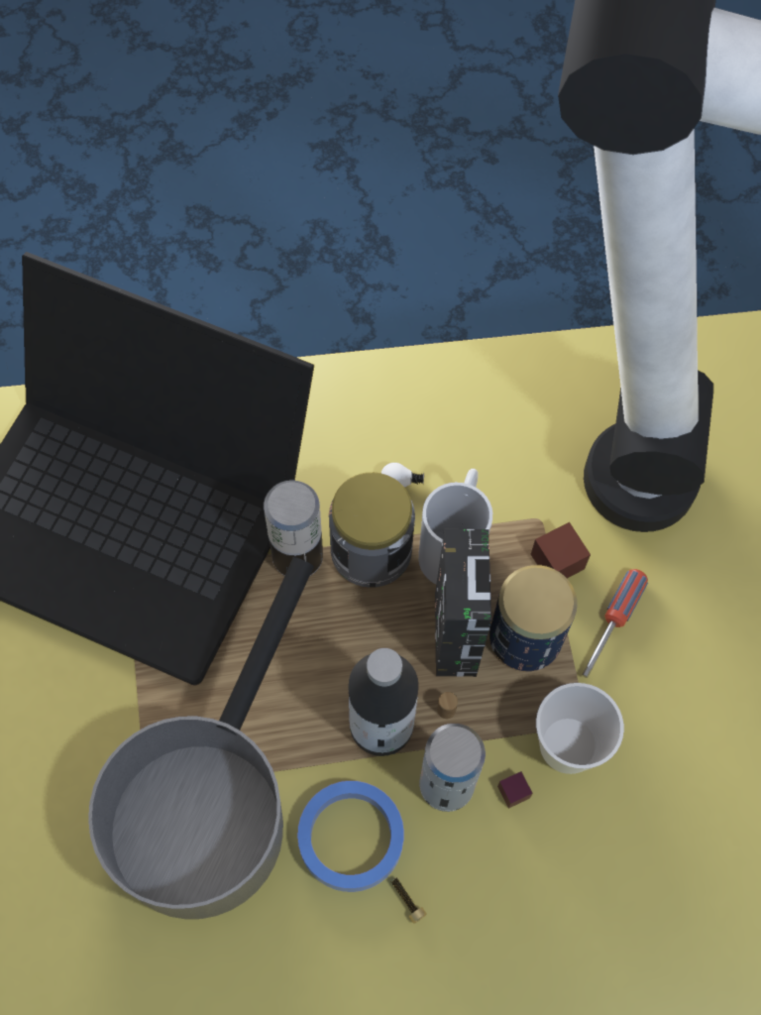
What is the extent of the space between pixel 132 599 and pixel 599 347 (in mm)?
585

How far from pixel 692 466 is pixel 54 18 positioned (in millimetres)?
1797

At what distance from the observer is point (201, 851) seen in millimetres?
1262

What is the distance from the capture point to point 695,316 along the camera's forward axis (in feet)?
3.688

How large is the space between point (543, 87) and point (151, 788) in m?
1.676

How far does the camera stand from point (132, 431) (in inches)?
55.61

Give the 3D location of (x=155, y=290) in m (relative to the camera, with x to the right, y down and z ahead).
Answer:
(-0.386, -0.371, 2.293)

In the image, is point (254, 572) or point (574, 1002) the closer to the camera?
point (574, 1002)

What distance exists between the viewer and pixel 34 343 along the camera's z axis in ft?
4.542

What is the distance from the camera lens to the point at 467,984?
1.222 meters

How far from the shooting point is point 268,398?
1.310m

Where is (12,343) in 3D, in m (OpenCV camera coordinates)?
(-0.618, -0.275, 2.247)

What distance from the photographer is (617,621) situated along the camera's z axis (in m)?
1.346

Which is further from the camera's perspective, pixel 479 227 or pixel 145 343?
pixel 479 227

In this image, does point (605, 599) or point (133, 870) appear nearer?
point (133, 870)

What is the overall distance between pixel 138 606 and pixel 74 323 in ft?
0.956

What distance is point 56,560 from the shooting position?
4.503 feet

